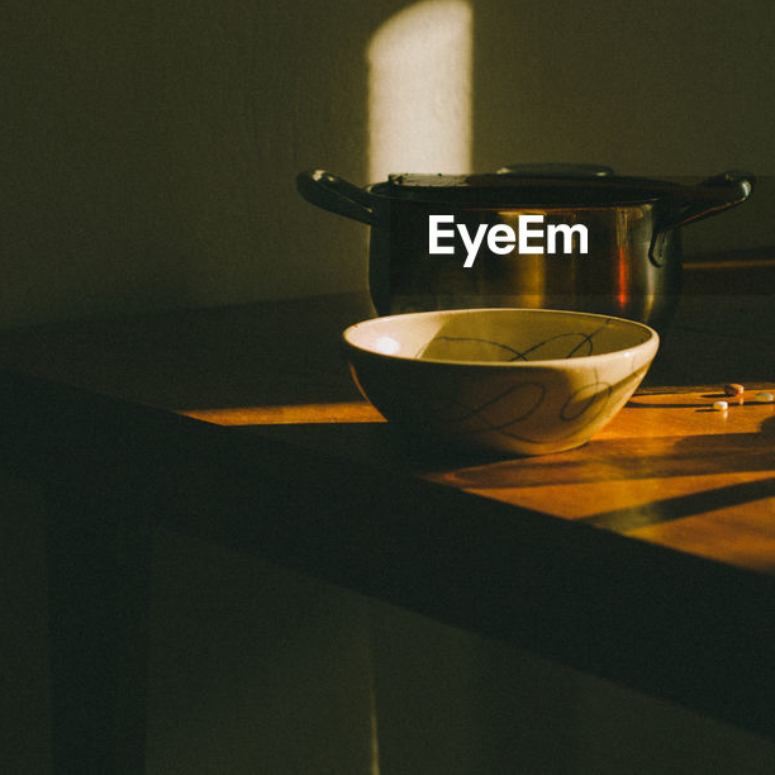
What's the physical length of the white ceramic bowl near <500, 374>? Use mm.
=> 145 millimetres.
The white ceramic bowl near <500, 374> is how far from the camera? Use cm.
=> 97.0 centimetres.
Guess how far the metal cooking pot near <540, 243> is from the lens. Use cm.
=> 115.2 centimetres.
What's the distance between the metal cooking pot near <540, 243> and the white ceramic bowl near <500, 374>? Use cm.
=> 19.3 centimetres.
